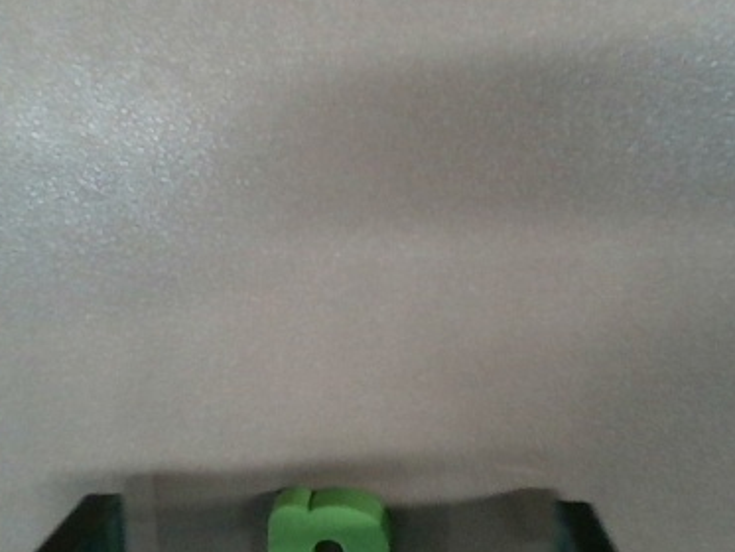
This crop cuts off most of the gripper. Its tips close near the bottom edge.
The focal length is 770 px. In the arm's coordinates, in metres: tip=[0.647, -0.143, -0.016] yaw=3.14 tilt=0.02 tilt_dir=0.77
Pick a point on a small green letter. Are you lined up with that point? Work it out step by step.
Small green letter: at (347, 517)
Spot straight below the gripper: (338, 539)
Gap right in the image ~ 0.004 m
Gap up in the image ~ 0.014 m
Image right, in the arm's axes = (cos(yaw), sin(yaw)) = (cos(3.14), sin(3.14)) = (-1.000, 0.002)
Image up, in the arm's axes = (-sin(yaw), cos(yaw)) = (-0.002, -1.000)
Move = gap right * image right + gap up * image up = 0.004 * (-1.000, 0.002) + 0.014 * (-0.002, -1.000) = (-0.004, -0.014) m
Goal = tip + move = (0.647, -0.143) + (-0.004, -0.014) = (0.643, -0.157) m
Length of the move = sqrt((-0.004)**2 + (-0.014)**2) = 0.015 m
Lined up (within 0.02 m)? 0.015 < 0.02, so yes
